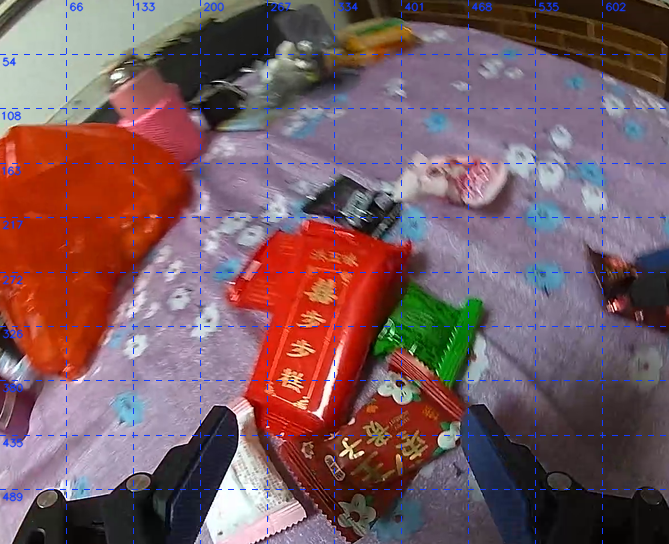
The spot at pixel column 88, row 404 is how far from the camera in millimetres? 218
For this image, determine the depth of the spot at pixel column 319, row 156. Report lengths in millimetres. 293
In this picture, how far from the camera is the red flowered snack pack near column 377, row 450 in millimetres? 121
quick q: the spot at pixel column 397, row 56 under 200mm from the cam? no
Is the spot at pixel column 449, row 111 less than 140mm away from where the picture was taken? no
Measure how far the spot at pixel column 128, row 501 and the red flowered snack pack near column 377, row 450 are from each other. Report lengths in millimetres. 92
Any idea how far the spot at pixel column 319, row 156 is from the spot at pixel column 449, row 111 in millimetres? 126
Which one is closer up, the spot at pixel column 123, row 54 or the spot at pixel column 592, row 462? spot at pixel column 592, row 462
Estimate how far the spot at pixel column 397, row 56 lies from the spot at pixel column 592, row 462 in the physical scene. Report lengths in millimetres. 501
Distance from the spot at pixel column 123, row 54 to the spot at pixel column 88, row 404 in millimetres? 379
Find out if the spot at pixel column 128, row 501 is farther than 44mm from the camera yes
